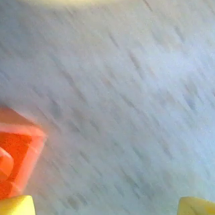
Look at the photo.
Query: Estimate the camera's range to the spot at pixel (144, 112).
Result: I'd estimate 10.6 cm.
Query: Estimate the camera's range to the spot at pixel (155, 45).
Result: I'd estimate 10.4 cm.
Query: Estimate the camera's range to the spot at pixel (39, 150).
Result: I'd estimate 10.6 cm.
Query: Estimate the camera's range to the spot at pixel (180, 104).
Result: I'd estimate 10.6 cm.
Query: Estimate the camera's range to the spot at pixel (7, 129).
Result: I'd estimate 8.9 cm.
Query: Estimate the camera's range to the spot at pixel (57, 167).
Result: I'd estimate 10.7 cm.
